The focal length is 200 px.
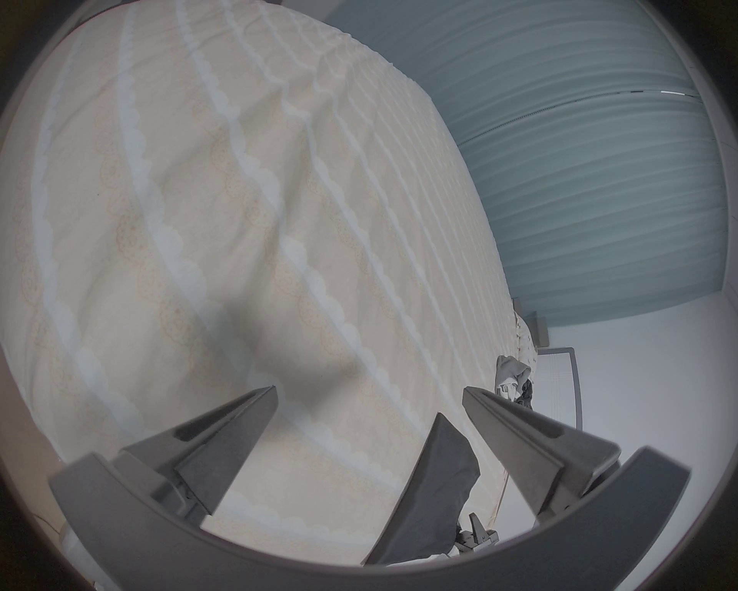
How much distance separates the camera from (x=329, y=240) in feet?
0.562

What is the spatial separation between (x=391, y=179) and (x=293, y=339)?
257mm

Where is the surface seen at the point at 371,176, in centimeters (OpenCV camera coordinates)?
(0.4, -15.2, 23.1)

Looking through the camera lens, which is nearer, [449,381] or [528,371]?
[449,381]

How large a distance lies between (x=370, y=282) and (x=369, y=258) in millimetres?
25

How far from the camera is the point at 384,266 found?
0.734 feet

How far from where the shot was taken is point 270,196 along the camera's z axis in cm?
13.1

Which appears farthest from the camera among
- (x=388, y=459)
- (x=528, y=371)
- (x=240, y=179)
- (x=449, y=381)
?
(x=528, y=371)

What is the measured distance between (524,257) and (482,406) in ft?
5.626

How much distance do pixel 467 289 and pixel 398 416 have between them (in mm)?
347

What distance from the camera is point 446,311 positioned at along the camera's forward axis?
329 millimetres

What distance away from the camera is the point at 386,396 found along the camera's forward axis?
0.194 m

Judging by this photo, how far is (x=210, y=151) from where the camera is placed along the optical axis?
9.7cm

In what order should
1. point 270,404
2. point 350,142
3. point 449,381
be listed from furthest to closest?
point 449,381 → point 350,142 → point 270,404

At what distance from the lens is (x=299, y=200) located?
0.501ft

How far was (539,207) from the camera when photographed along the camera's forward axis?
103.0 cm

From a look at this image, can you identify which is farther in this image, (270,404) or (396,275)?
(396,275)

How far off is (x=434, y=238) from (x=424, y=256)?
6.5 cm

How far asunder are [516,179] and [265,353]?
5.313ft

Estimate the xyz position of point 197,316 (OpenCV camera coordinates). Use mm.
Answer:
(-94, 12, 90)

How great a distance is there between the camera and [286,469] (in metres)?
0.106

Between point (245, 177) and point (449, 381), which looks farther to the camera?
point (449, 381)

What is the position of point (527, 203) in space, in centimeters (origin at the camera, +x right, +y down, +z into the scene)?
(110.6, -63.8, 106.4)
